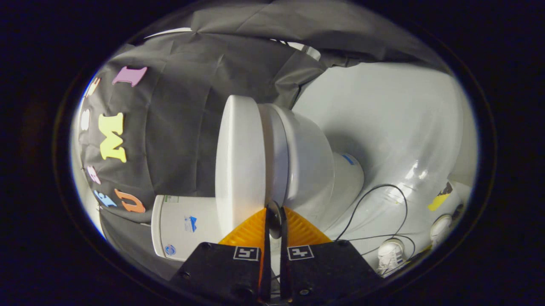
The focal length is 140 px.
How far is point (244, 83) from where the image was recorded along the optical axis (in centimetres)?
80.8

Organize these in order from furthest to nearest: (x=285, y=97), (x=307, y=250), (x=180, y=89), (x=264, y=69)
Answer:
1. (x=285, y=97)
2. (x=264, y=69)
3. (x=180, y=89)
4. (x=307, y=250)

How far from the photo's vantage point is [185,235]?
314 mm

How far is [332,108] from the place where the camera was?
641 mm

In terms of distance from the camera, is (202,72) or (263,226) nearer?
(263,226)

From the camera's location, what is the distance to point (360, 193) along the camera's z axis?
424mm

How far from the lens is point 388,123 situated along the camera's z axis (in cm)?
36.3

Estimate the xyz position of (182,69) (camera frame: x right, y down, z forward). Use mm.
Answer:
(-610, -640, 544)

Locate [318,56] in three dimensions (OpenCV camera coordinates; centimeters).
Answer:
(32.4, -87.1, 73.3)

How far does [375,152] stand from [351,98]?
1.079 feet

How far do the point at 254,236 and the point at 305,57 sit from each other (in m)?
1.09

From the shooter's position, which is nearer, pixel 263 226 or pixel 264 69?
pixel 263 226

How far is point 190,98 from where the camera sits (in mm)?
713

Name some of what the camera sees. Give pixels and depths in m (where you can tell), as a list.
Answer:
- black cloth wall (183, 127): 0.779 m
- bowl (311, 170)
- white floor (383, 127): 0.386 m
- thin black cable (406, 205)
- yellow strip (438, 202)
- pedestal (347, 178)

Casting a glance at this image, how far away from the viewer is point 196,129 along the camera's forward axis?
2.763 ft

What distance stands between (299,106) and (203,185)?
1.09m

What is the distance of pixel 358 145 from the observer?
18.90 inches

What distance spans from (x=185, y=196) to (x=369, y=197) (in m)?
0.75
